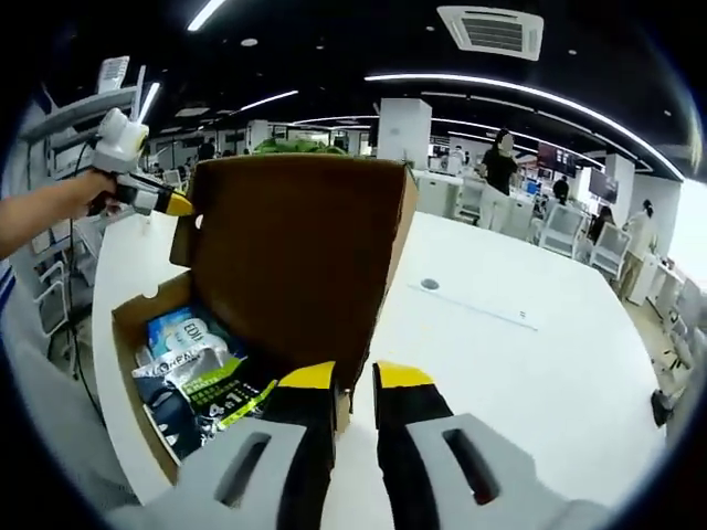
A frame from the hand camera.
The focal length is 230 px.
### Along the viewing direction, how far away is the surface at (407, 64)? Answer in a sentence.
Along the camera's viewing axis, the surface at (407, 64) is 278.4 cm out.

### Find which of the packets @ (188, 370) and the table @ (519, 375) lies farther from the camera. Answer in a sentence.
Of the packets @ (188, 370) and the table @ (519, 375), the one with the larger depth is the table.

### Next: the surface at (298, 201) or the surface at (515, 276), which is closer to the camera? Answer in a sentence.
Between the surface at (298, 201) and the surface at (515, 276), the one that comes first in depth is the surface at (298, 201).

